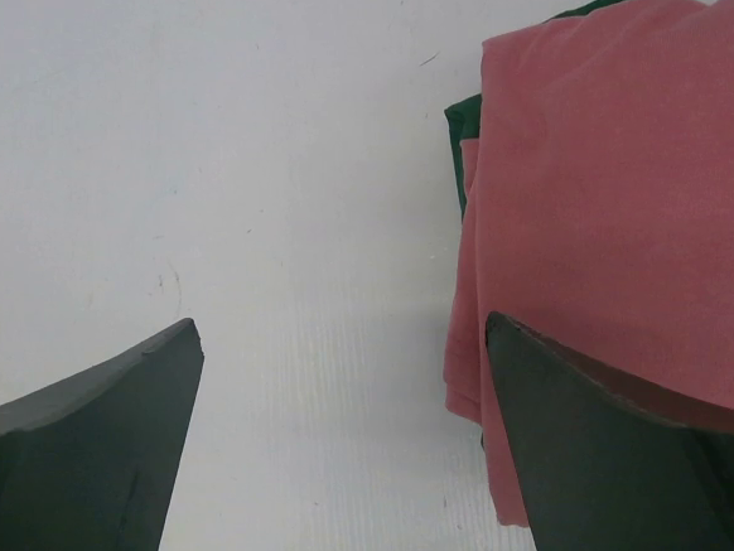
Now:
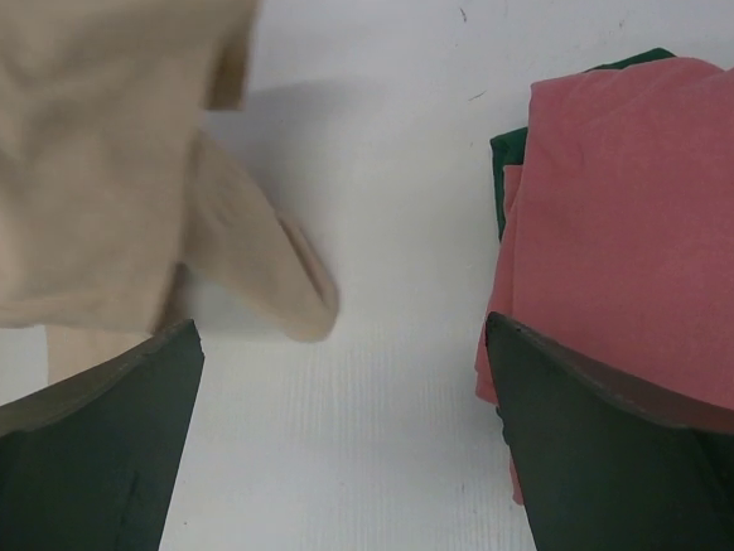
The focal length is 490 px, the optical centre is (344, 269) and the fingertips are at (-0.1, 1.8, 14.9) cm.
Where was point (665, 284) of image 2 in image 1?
[650, 269]
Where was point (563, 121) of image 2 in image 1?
[520, 84]
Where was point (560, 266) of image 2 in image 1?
[528, 255]
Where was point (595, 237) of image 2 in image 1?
[566, 219]
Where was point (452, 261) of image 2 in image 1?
[412, 250]
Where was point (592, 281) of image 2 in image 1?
[565, 271]
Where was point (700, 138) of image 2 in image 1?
[683, 91]
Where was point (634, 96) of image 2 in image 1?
[602, 46]
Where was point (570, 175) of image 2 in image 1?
[533, 148]
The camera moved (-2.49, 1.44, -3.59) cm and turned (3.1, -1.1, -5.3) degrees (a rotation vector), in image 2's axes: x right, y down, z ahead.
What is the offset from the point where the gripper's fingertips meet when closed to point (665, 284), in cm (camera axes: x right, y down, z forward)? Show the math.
Same point in image 1: (650, 269)
Lens distortion: small
Corrected for the turn = (650, 269) rotated by (-3.1, 1.1, 5.3) degrees = (662, 325)
Shift in y = 325 − 284 = 41 px
Pixels from centre = 325 − 269 = 56 px
Depth = (focal length × move down − pixels from centre × move ahead) ÷ shift = (490 × 1.44 − 56 × (-3.59)) ÷ 41 = (705.6 − (-201.04)) ÷ 41 = 906.64 ÷ 41 = 22.1 cm
Right of the camera ≈ 14.7 cm
Down from the camera ≈ 0.7 cm
Offset = (right, down, depth) − fingertips = (14.7, 0.7, 22.1) − (-0.1, 1.8, 14.9) = (14.8, -1.1, 7.2) cm
Between the fingers? no
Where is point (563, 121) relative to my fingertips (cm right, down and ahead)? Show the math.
Same point in image 1: (520, 84)
Lens distortion: small
Corrected for the turn = (520, 84) rotated by (-3.1, 1.1, 5.3) degrees = (542, 130)
Shift in x = 542 − 563 = -21 px
Pixels from centre = 542 − 344 = 198 px
Depth = (focal length × move right − pixels from centre × move ahead) ÷ shift = (490 × (-2.49) − 198 × (-3.59)) ÷ (-21) = (-1220.1 − (-710.82)) ÷ (-21) = -509.28 ÷ (-21) = 24.3 cm
Right of the camera = (x − centre x) × depth ÷ focal length = (563 − 344) × 24.3 ÷ 490 = 10.9 cm
Down from the camera = (y − centre y) × depth ÷ focal length = (121 − 269) × 24.3 ÷ 490 = -7.3 cm
Offset = (right, down, depth) − fingertips = (10.9, -7.3, 24.3) − (-0.1, 1.8, 14.9) = (11.0, -9.1, 9.4) cm
Between the fingers? no
